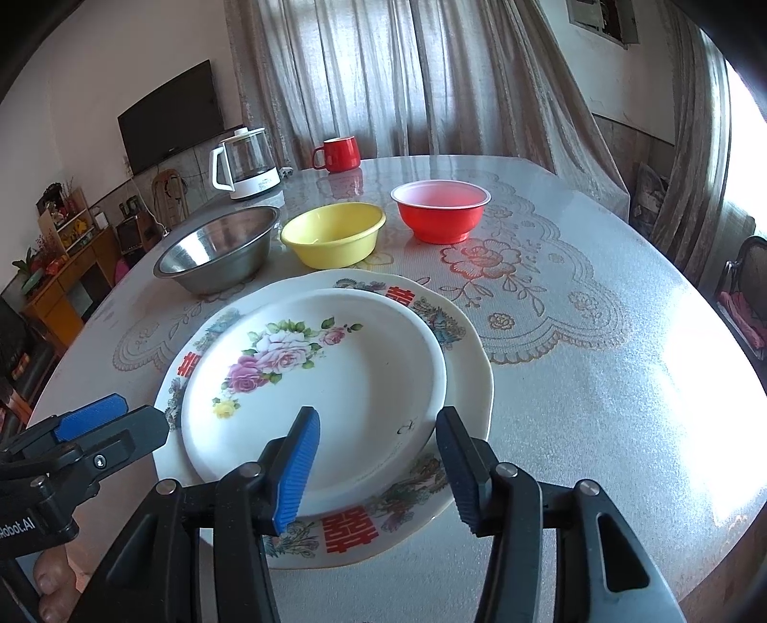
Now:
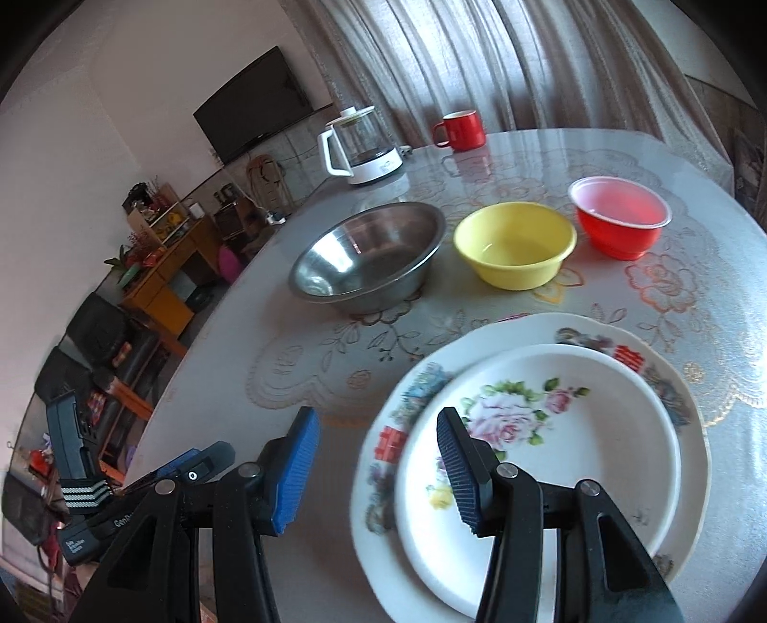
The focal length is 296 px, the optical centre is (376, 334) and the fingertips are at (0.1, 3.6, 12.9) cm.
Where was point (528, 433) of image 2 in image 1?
[303, 360]
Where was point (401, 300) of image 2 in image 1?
[237, 282]
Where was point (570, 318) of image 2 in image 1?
[351, 272]
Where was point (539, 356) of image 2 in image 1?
[315, 298]
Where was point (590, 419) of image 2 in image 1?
[361, 348]
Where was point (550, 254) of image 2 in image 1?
[355, 233]
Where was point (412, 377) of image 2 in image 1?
[215, 318]
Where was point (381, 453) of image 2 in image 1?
[183, 370]
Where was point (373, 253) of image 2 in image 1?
[225, 250]
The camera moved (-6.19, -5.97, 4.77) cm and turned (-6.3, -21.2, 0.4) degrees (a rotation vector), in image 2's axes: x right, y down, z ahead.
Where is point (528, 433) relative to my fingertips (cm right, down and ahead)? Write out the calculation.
Match in image 1: (303, 360)
Lens distortion: too large to triangulate
Depth ≈ 14.4 cm
Right of the camera ≈ 8.6 cm
Down from the camera ≈ 5.6 cm
From the fingertips = (right, down, depth) - fingertips = (8.6, 5.6, 14.4) - (0.1, 3.6, 12.9) = (8.5, 2.0, 1.5) cm
Would the fingertips close on that exact spot? no
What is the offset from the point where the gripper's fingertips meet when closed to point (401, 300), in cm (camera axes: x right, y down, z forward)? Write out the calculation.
Match in image 1: (237, 282)
Lens distortion: too large to triangulate
Depth ≈ 27.6 cm
Right of the camera = (x - centre x) * depth / focal length = (401 - 376) * 27.6 / 296 = 2.3 cm
Down from the camera = (y - centre y) * depth / focal length = (300 - 334) * 27.6 / 296 = -3.2 cm
From the fingertips = (right, down, depth) - fingertips = (2.3, -3.2, 27.6) - (0.1, 3.6, 12.9) = (2.2, -6.8, 14.7) cm
Would the fingertips close on that exact spot? no
